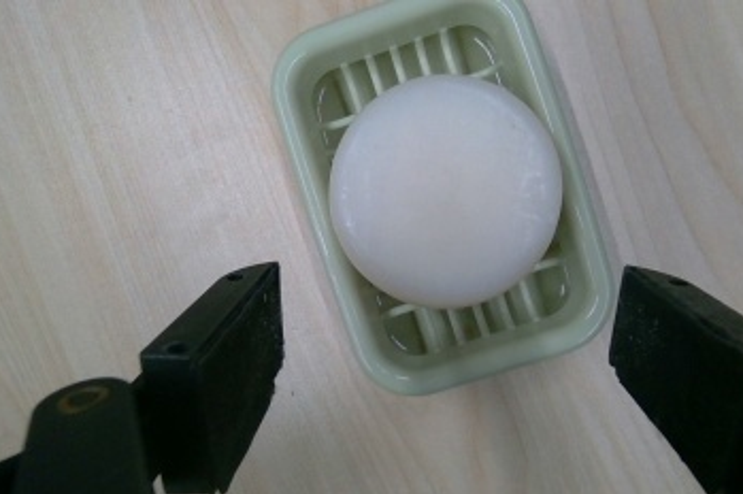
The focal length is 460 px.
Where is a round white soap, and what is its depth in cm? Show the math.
Location: (446, 190)
Endpoints: (343, 245), (548, 129)
Size in pixels = sqrt((548 - 343)**2 + (245 - 129)**2) = 236 px
Actual size ~ 6.4 cm
Distance from the camera = focal length * actual size / size in pixels = 460 * 6.4 / 236 = 12.5 cm
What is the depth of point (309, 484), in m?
0.185
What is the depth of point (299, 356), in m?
0.183
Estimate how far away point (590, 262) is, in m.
0.145
